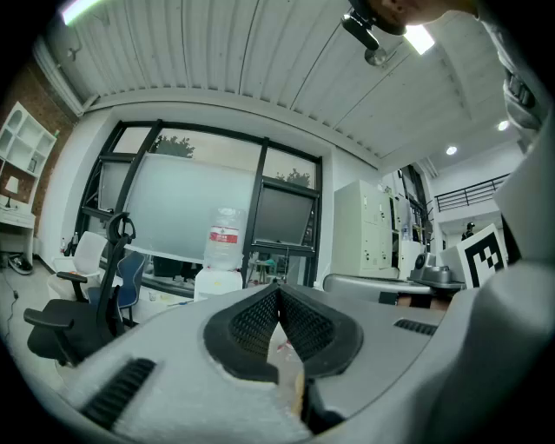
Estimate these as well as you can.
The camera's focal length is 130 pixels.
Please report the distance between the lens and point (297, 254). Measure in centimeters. approx. 161.2 centimeters
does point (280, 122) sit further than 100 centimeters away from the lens yes
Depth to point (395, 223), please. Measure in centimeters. approx. 124.8 centimeters
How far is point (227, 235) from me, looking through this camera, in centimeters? approx. 82.9 centimeters
